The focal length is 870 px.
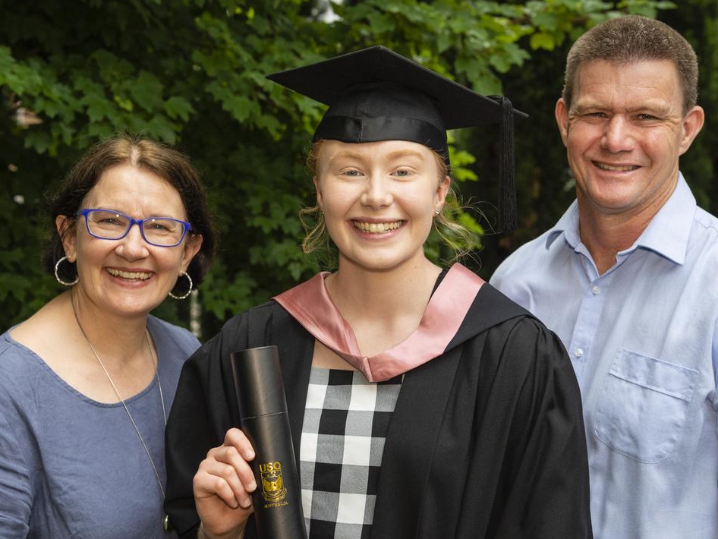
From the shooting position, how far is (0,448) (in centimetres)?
237

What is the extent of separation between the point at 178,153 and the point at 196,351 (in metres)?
0.77

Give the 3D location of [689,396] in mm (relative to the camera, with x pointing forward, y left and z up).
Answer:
(2314, -880, -338)

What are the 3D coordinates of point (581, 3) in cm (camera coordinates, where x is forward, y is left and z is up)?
(461, -117, 141)

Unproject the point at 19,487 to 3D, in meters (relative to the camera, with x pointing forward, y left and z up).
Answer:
(2.37, 0.93, -0.60)

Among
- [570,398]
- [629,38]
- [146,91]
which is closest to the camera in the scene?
[570,398]

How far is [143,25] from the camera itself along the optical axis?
4.48m

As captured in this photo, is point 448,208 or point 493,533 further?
point 448,208

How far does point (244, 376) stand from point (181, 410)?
565mm

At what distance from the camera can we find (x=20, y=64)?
3.92m

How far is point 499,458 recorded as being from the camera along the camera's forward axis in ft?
6.87

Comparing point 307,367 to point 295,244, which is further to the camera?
point 295,244

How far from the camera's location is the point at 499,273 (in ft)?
9.99

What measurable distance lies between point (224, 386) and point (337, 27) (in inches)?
112

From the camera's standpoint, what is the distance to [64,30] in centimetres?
434

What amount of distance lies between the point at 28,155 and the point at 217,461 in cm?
307

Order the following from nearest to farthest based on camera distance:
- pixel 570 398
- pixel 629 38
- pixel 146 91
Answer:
pixel 570 398 → pixel 629 38 → pixel 146 91

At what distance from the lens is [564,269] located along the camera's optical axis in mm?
2810

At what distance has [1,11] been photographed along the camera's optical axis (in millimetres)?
4266

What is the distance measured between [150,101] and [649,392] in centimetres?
274

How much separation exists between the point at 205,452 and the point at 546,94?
719cm

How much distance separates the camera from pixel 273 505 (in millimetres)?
1929
